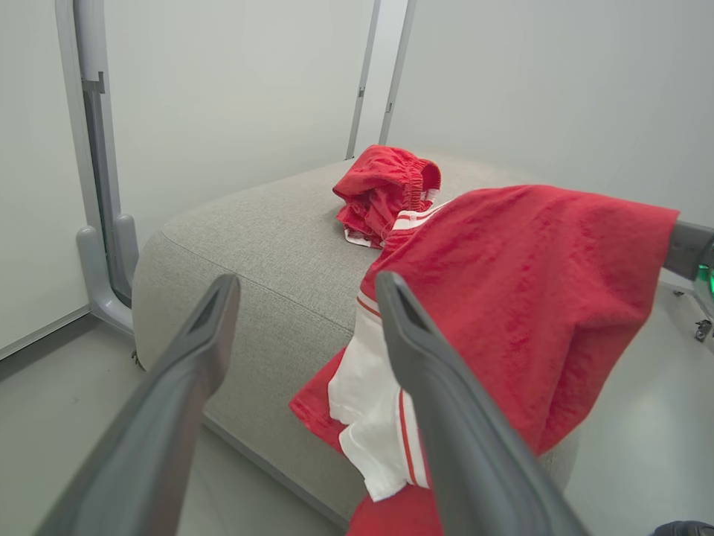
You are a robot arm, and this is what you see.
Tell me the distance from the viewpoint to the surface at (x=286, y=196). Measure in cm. 55.4
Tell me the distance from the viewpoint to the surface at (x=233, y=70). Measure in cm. 78.7
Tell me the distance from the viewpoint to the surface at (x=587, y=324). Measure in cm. 18.6
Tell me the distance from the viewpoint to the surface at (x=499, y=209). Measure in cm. 23.3
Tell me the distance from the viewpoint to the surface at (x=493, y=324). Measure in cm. 21.4
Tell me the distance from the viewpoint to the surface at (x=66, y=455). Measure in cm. 49.1
